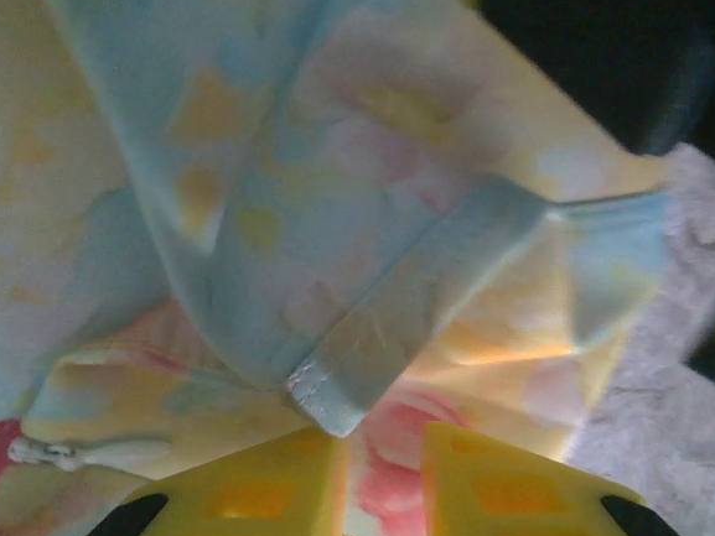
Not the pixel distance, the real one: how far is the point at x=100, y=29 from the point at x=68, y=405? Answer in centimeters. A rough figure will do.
~8 cm.
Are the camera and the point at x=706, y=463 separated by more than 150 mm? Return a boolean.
True
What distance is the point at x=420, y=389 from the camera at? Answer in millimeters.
~152 mm.
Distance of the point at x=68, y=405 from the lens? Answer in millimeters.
~108 mm.
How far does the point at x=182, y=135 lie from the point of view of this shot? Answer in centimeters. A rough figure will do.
~10 cm.
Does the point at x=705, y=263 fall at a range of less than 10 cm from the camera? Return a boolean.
False
